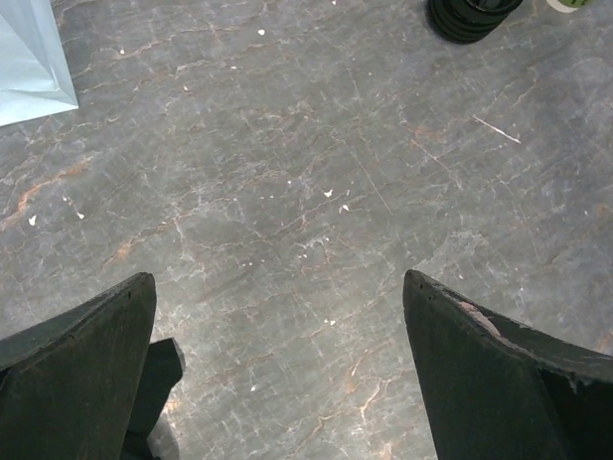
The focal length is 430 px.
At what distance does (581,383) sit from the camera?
63 mm

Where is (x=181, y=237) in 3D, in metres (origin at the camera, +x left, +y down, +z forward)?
(0.135, 0.008, 0.454)

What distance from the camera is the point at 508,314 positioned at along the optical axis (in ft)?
1.708

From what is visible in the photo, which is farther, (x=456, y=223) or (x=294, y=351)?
(x=456, y=223)

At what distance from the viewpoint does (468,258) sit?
20.37 inches

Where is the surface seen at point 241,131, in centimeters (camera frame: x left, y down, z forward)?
(7.3, -11.1, 47.9)

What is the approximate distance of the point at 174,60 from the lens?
1.547 ft

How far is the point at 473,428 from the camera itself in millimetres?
97

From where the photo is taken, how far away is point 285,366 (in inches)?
18.24

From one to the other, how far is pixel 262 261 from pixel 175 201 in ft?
0.378

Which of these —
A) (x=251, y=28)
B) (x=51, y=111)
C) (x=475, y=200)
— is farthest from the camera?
(x=475, y=200)

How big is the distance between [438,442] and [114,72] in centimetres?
47.9

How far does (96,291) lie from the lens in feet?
1.421

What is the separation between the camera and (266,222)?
474mm

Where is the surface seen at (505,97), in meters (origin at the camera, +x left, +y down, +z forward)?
(-0.248, -0.166, 0.549)

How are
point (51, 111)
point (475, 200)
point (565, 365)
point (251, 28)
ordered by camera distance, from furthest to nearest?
point (475, 200) → point (251, 28) → point (51, 111) → point (565, 365)

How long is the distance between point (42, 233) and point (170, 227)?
13.0 cm

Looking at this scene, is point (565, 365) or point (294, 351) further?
point (294, 351)

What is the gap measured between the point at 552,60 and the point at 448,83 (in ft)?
0.504

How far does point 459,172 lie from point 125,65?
40.5 centimetres

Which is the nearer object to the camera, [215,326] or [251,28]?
[215,326]

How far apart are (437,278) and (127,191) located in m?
0.361

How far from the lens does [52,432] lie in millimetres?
79
